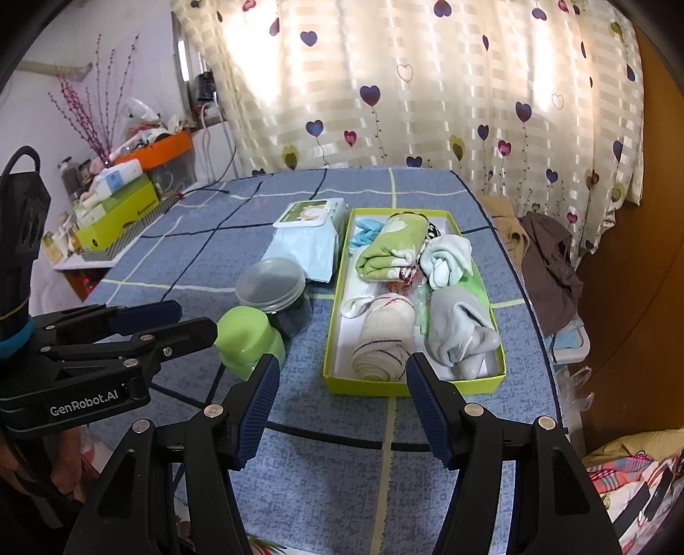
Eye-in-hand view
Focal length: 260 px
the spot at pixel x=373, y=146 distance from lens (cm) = 68.2
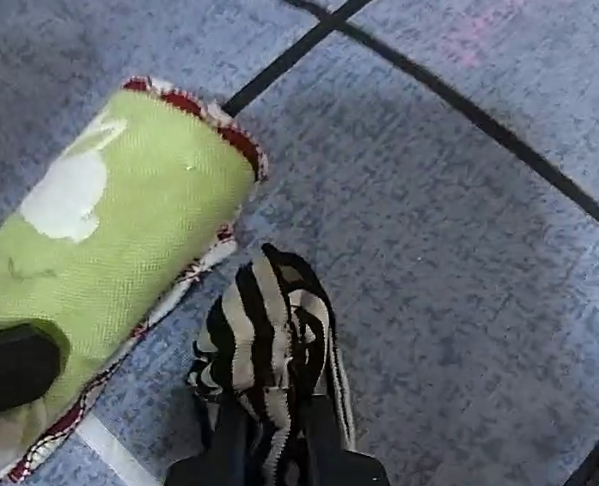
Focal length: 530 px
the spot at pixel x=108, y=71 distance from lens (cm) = 17.5
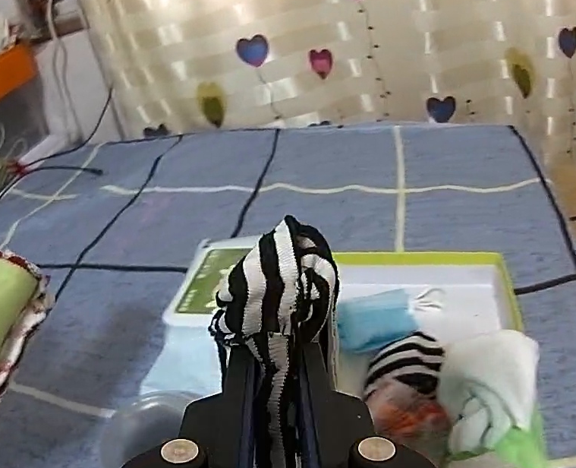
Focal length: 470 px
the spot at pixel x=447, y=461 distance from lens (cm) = 23.0
